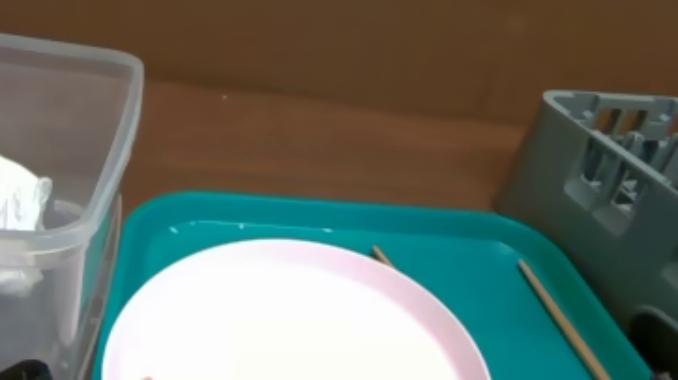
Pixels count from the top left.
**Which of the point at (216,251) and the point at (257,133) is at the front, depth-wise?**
point at (216,251)

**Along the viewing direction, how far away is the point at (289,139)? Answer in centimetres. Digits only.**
53.6

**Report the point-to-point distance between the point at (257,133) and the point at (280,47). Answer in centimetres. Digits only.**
10.8

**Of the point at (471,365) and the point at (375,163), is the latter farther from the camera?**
Yes

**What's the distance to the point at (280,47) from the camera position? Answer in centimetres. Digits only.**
59.2

